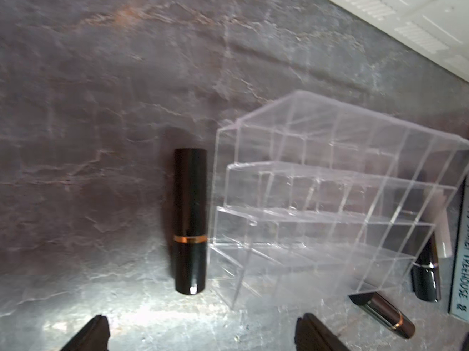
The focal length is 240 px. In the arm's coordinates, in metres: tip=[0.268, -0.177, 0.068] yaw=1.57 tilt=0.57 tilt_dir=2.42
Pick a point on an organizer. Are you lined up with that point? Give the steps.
Organizer: pixel (285, 232)
Spot straight below the gripper: (165, 272)
Offset right in the picture ≈ 0.092 m
Offset up in the picture ≈ 0.015 m
Picture right, in the arm's axes = (cos(yaw), sin(yaw)) = (cos(1.57), sin(1.57)) = (0.001, 1.000)
Picture up, in the arm's axes = (-sin(yaw), cos(yaw)) = (-1.000, 0.001)
Move = offset right · picture right + offset up · picture up = 0.092 · (0.001, 1.000) + 0.015 · (-1.000, 0.001) = (-0.015, 0.092) m
Goal = tip + move = (0.268, -0.177) + (-0.015, 0.092) = (0.253, -0.085) m
Distance to move = √((-0.015)² + 0.092²) = 0.093 m
Lined up (within 0.02 m)? 0.093 ≥ 0.02, so no
